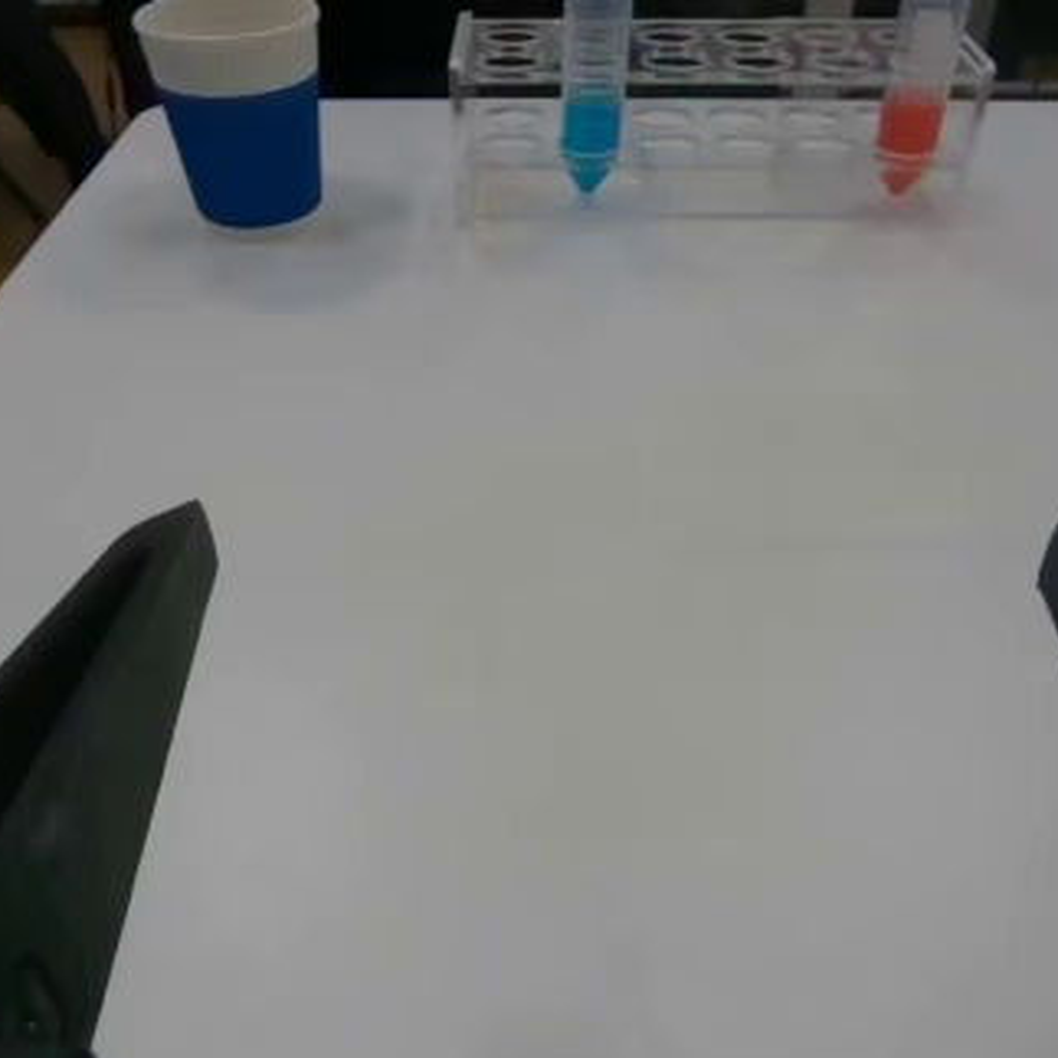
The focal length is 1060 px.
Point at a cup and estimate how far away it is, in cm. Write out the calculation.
Pixel: (230, 47)
Endpoints: (167, 115), (315, 111)
Size in pixels = sqrt((315 - 167)**2 + (115 - 111)**2) = 148 px
Physical size ~ 6.2 cm
Distance = focal length * physical size / size in pixels = 1060 * 6.2 / 148 = 44.4 cm
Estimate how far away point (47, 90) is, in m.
1.824
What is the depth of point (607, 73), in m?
0.458
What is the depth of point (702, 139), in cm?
54.6
